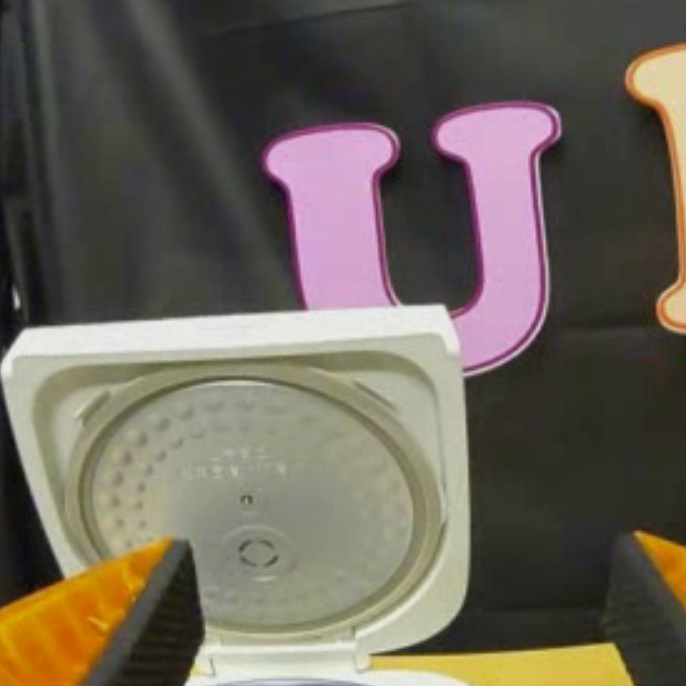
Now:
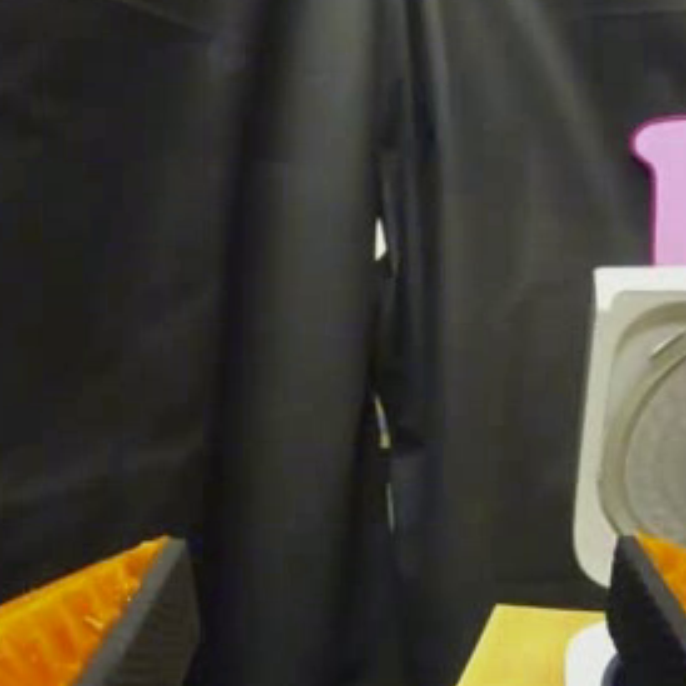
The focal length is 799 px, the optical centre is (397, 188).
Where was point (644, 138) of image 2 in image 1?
[276, 157]
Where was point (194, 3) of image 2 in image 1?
out of view
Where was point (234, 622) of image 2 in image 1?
out of view
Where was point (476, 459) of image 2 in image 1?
hidden
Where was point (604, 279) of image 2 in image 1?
[18, 339]
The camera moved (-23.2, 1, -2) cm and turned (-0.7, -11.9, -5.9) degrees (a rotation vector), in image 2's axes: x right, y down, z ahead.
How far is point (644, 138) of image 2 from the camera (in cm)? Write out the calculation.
In image 1: (276, 157)
Lens distortion: too large to triangulate
Depth by eye ≈ 85.8 cm
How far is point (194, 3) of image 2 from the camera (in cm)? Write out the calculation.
In image 1: out of view, so can't triangulate
Depth by eye ≈ 61.3 cm
